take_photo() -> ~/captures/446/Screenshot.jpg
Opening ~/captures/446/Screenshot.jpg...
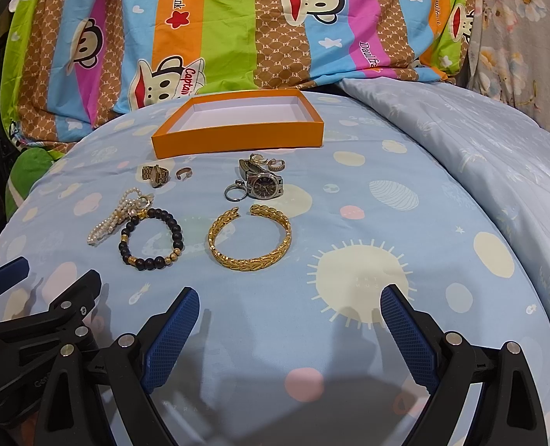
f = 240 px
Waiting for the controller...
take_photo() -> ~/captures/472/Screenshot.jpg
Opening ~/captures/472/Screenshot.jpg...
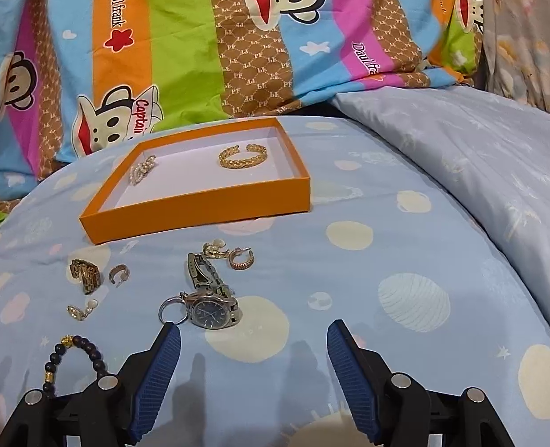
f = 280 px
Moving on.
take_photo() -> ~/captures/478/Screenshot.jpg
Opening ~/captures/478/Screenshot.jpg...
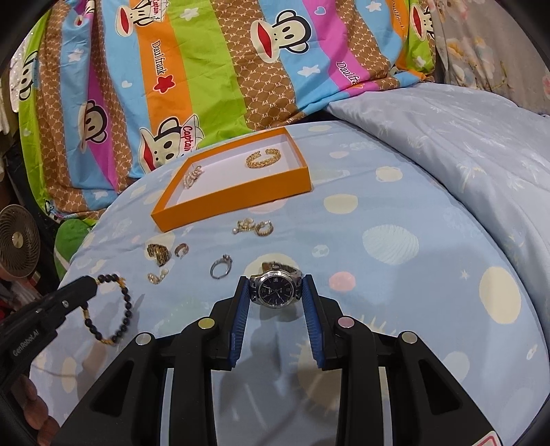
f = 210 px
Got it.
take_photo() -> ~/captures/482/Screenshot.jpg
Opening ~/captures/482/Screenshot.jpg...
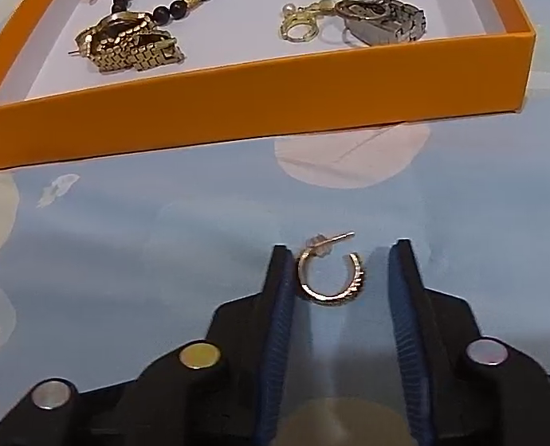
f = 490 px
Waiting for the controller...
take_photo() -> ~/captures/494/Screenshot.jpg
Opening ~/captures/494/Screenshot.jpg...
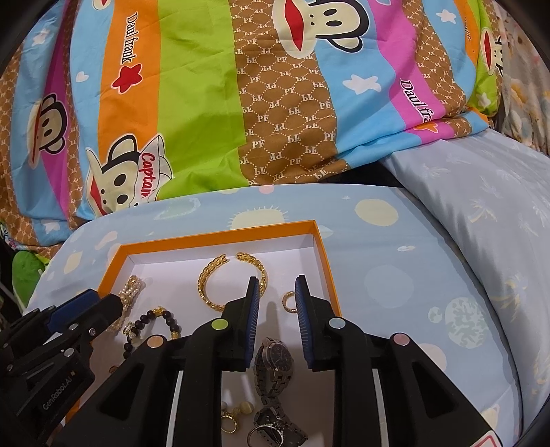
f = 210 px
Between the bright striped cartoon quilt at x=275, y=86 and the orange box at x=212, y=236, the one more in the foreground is the orange box.
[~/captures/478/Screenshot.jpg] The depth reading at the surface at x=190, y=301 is 171 mm.
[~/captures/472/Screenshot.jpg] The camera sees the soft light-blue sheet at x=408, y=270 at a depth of 172 mm.
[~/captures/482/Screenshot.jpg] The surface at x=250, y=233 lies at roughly 142 mm from the camera.
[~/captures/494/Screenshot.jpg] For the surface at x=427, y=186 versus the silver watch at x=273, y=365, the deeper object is the surface at x=427, y=186.
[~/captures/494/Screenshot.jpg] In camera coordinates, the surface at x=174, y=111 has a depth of 283 mm.
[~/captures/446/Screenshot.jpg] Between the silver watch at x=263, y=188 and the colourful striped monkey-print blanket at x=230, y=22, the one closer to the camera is the silver watch.
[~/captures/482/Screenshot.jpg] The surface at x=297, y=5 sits 196 mm from the camera.
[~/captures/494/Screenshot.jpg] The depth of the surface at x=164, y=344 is 62 mm.
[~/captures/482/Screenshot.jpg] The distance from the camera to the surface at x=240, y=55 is 187 mm.
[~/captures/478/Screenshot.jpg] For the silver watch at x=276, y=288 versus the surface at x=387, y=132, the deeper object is the surface at x=387, y=132.
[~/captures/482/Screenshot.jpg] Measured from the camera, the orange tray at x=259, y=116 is 150 mm away.
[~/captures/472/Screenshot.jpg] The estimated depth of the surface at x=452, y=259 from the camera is 177 mm.
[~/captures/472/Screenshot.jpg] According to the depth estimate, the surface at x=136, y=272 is 190 mm from the camera.
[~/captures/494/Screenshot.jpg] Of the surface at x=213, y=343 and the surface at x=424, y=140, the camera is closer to the surface at x=213, y=343.
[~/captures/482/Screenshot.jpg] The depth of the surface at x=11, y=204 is 172 mm.
